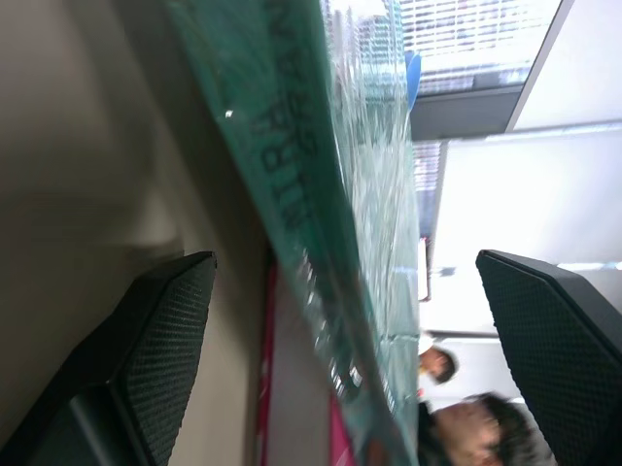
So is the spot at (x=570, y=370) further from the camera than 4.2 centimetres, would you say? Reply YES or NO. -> YES
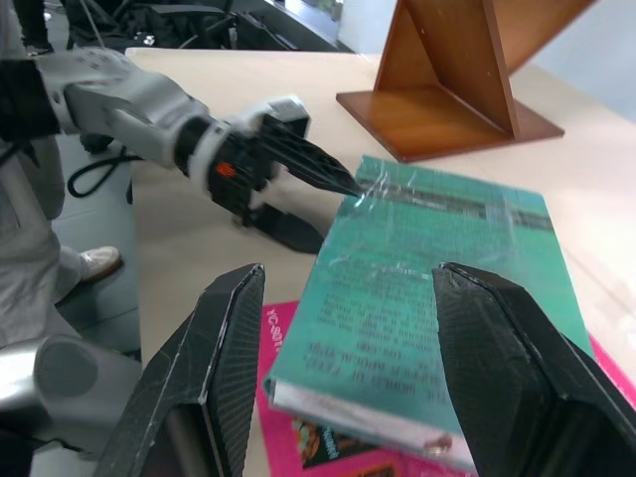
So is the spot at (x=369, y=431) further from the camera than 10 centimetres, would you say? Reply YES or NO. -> YES
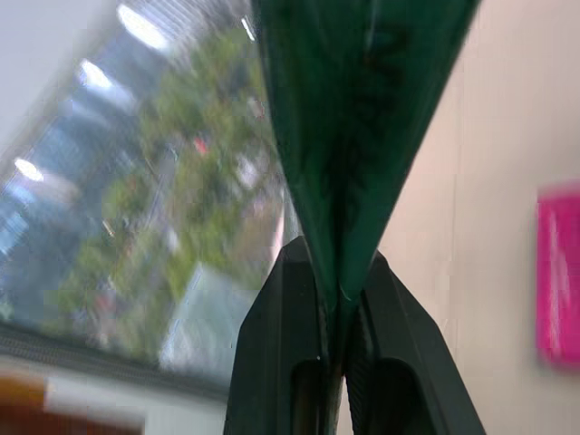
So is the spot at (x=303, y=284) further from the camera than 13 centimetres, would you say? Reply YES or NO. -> NO
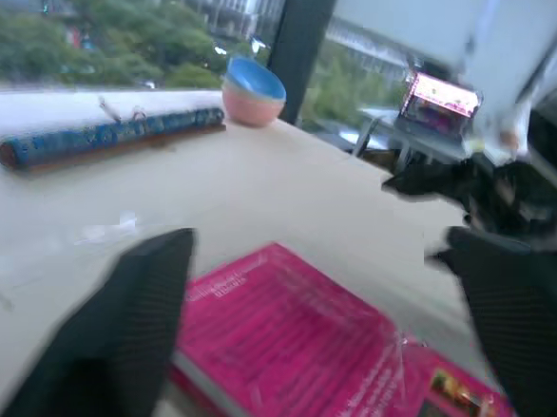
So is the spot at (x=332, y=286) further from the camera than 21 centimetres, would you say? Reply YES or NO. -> YES
